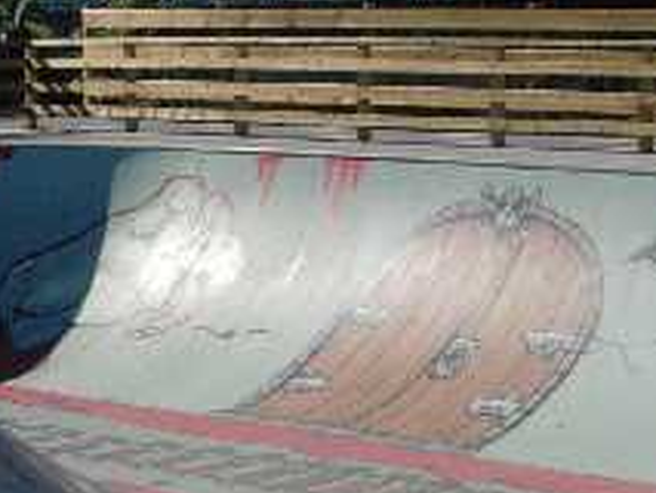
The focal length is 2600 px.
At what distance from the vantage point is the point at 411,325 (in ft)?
55.4

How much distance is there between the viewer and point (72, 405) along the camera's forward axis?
17448 mm

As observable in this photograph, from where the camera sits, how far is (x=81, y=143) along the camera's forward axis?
20.5 meters

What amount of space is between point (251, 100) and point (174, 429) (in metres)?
6.49

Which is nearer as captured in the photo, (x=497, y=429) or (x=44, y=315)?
(x=497, y=429)

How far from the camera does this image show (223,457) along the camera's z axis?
1535 cm

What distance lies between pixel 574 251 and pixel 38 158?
5337mm

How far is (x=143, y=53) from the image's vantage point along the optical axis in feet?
77.0

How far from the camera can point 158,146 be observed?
20.0 metres

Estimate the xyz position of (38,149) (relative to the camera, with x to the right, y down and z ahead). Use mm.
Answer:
(-2281, -769, 20479)

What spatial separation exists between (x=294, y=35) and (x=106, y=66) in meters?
1.81

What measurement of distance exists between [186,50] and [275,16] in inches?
38.9

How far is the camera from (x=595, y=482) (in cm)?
1452

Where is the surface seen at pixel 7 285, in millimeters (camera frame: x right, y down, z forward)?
(-2436, 296, 19744)

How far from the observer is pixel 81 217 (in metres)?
20.0

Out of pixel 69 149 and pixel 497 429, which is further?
pixel 69 149

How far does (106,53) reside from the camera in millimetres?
23889

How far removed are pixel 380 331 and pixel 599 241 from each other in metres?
1.51

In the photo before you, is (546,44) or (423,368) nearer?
(423,368)

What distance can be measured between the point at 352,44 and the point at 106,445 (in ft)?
21.0

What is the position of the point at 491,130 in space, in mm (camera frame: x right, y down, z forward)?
(1263, -903, 20595)
